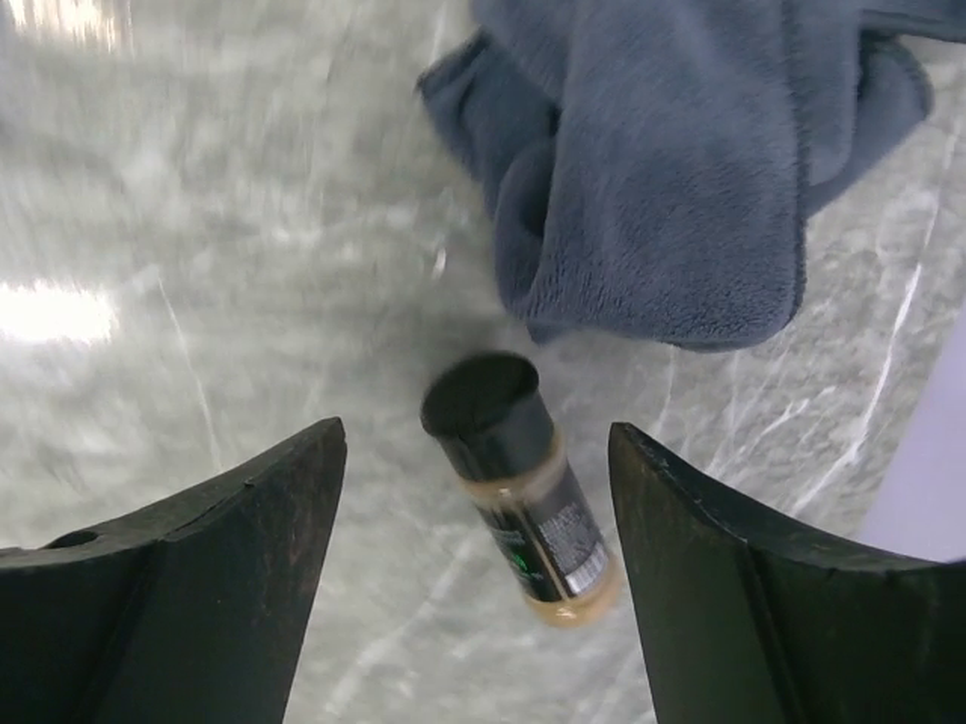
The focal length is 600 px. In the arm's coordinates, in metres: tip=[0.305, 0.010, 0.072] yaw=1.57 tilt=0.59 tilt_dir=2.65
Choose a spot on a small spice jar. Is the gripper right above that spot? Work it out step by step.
Small spice jar: at (485, 411)
Where the gripper would land: (426, 351)
Error right in the image ≈ 0.012 m
Error up in the image ≈ -0.010 m
Image right, in the arm's axes = (cos(yaw), sin(yaw)) = (cos(1.57), sin(1.57)) = (0.001, 1.000)
Image up, in the arm's axes = (-sin(yaw), cos(yaw)) = (-1.000, 0.001)
Move = error right × image right + error up × image up = 0.012 × (0.001, 1.000) + (-0.010) × (-1.000, 0.001) = (0.010, 0.012) m
Target = tip + move = (0.305, 0.010) + (0.010, 0.012) = (0.315, 0.022) m
Length of the move = √(0.010² + 0.012²) = 0.016 m
Lined up (within 0.02 m)? 0.016 < 0.02, so yes
